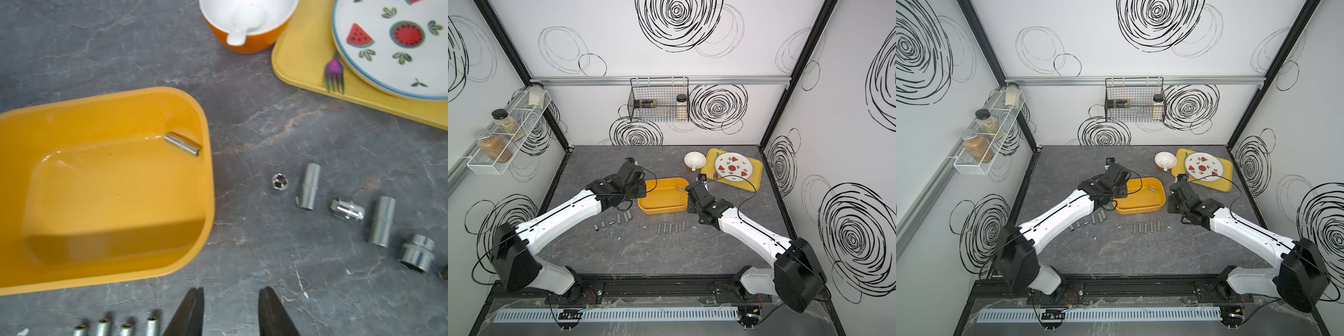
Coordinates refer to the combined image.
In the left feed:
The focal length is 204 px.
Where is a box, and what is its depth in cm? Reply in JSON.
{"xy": [121, 194], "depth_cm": 24.3}
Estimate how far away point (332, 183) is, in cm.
23.2
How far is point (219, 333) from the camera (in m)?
0.203
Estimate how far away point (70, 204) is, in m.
0.245
